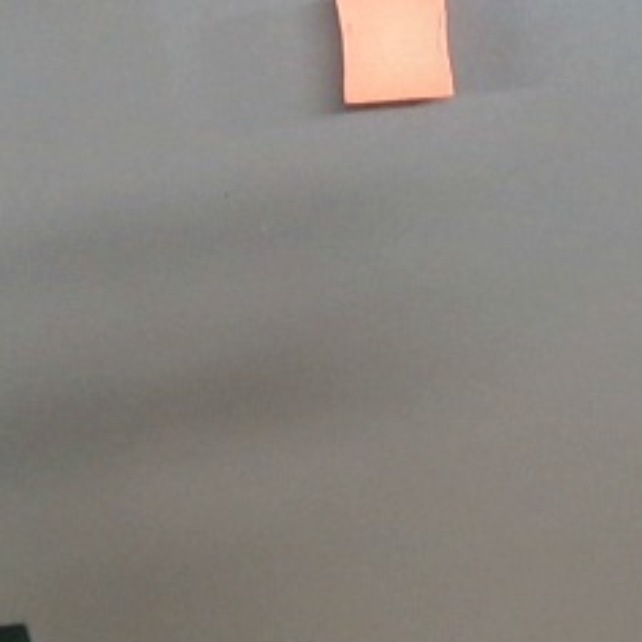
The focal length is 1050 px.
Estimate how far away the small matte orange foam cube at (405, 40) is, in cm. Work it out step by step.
Physical span ≈ 6.0 cm
Edges: (341, 45), (446, 37)
Apparent span = sqrt((446 - 341)^2 + (45 - 37)^2) = 105 px
Distance = focal length * physical span / apparent span = 1050 * 6.0 / 105 = 60.0 cm
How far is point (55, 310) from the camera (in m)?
0.648
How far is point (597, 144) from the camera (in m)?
0.630
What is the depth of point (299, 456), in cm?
66.8
